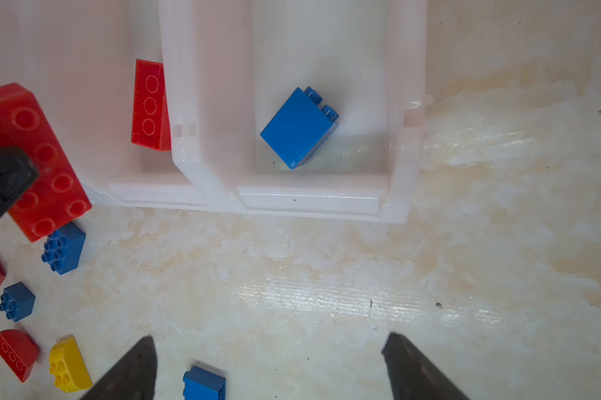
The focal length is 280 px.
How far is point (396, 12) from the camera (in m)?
0.120
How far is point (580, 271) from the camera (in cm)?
17.0
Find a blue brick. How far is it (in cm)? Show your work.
Pixel: (302, 124)
Edges: (279, 109), (320, 145)
Apparent size = √((320 - 279)² + (145 - 109)²) = 55 px
Real size ≈ 3.4 cm
Depth = focal length · real size / apparent size = 280 · 3.4 / 55 = 17.3 cm
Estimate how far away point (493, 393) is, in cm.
19.7
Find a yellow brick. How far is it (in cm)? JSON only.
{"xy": [68, 367], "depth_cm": 34.7}
